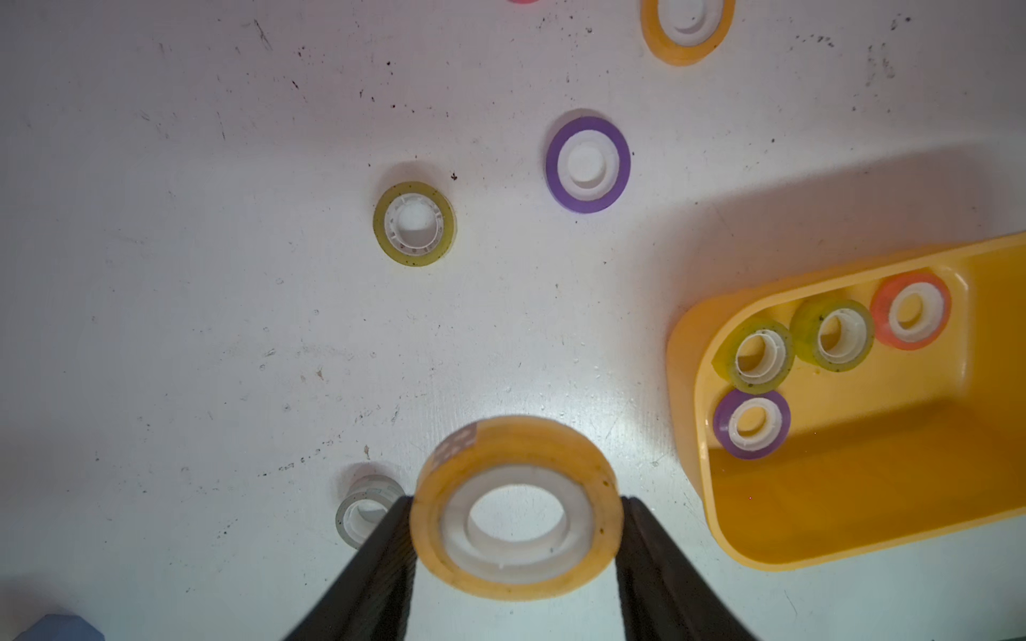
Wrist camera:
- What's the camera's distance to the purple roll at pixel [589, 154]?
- The estimated depth of the purple roll at pixel [589, 154] from the camera is 22.8 cm.
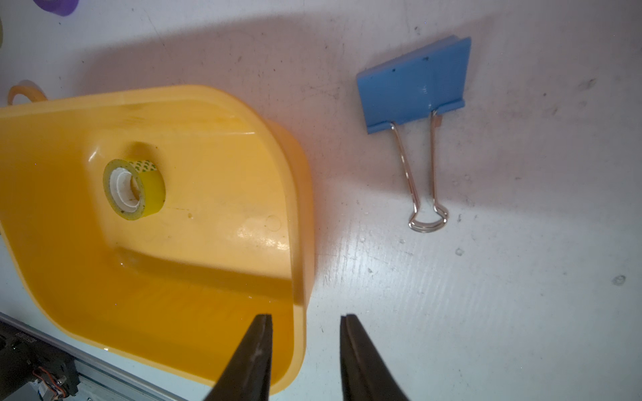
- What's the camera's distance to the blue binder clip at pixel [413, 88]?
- The estimated depth of the blue binder clip at pixel [413, 88] from the camera is 11.5 cm.
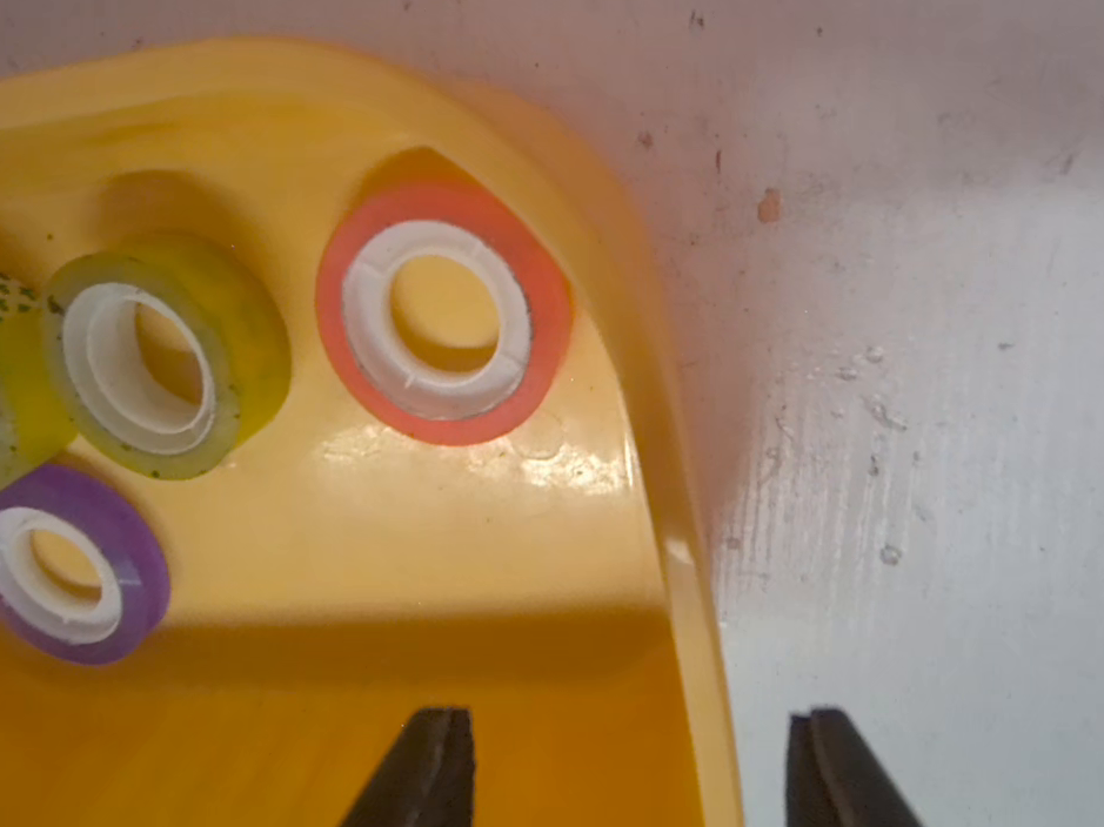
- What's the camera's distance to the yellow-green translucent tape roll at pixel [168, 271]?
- The estimated depth of the yellow-green translucent tape roll at pixel [168, 271] from the camera is 15.9 cm.
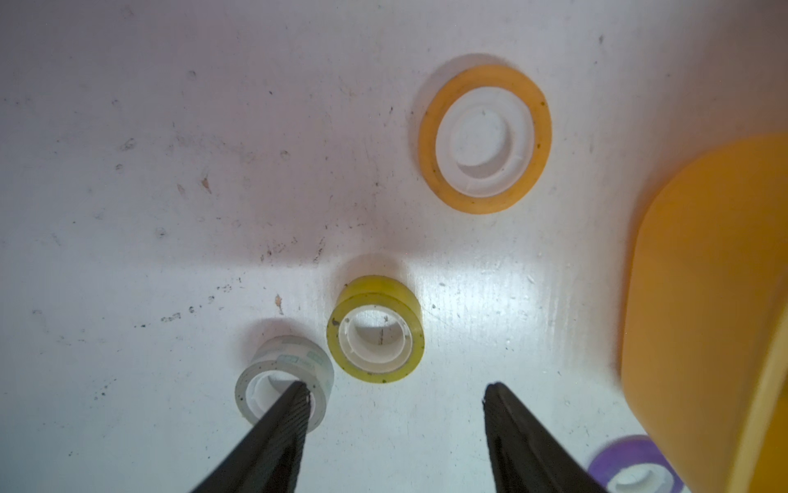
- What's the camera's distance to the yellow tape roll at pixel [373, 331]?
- The estimated depth of the yellow tape roll at pixel [373, 331] from the camera is 14.8 cm.
